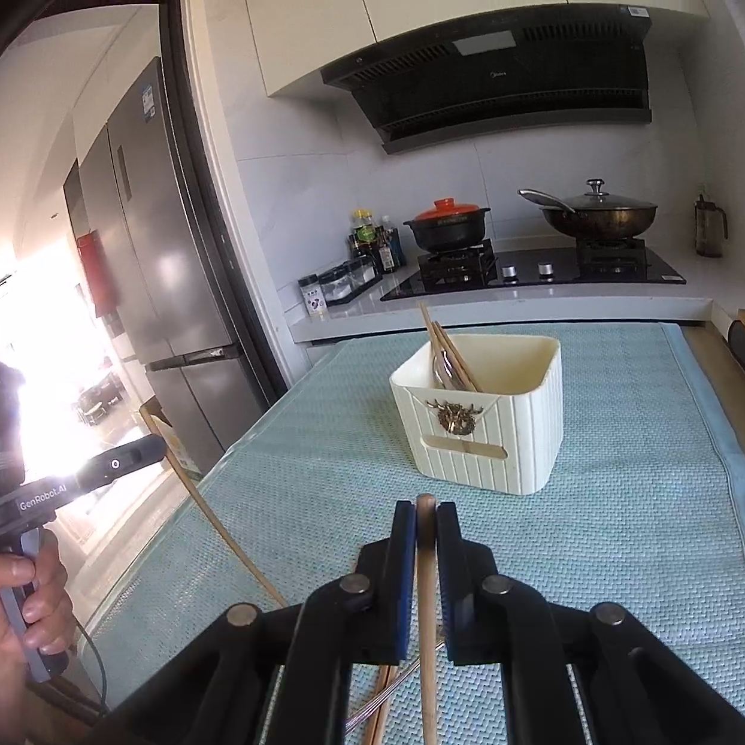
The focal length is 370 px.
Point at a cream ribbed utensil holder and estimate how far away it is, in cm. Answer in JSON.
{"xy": [524, 436], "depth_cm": 32.0}
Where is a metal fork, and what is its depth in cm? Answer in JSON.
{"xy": [390, 691], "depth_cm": 22.1}
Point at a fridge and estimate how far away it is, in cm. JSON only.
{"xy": [148, 256], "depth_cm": 90.0}
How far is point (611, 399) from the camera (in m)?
0.460
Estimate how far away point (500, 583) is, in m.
0.078
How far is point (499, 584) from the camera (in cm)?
7.8
